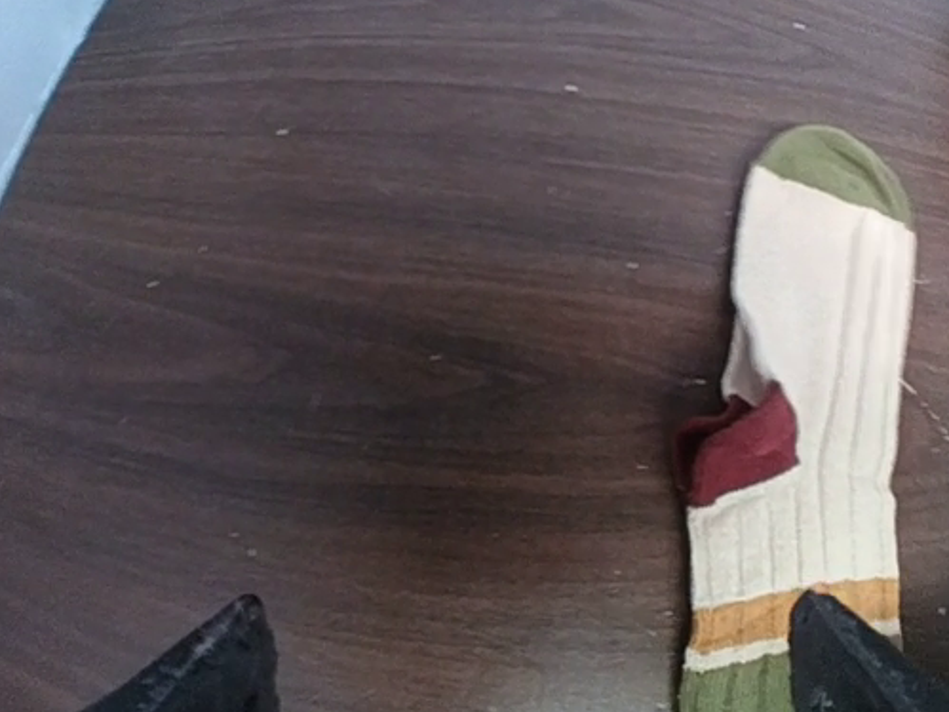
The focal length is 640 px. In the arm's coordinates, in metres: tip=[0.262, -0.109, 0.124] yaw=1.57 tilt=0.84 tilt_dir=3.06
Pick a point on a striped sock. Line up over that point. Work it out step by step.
Striped sock: at (782, 476)
Spot straight below the gripper: (508, 601)
Offset right in the picture ≈ 0.096 m
Offset up in the picture ≈ 0.039 m
Picture right, in the arm's axes = (cos(yaw), sin(yaw)) = (cos(1.57), sin(1.57)) = (0.001, 1.000)
Picture up, in the arm's axes = (-sin(yaw), cos(yaw)) = (-1.000, 0.001)
Move = offset right · picture right + offset up · picture up = 0.096 · (0.001, 1.000) + 0.039 · (-1.000, 0.001) = (-0.039, 0.096) m
Target = tip + move = (0.262, -0.109) + (-0.039, 0.096) = (0.223, -0.013) m
Length of the move = √((-0.039)² + 0.096²) = 0.104 m
Lined up already (within 0.02 m)? 0.104 ≥ 0.02, so no
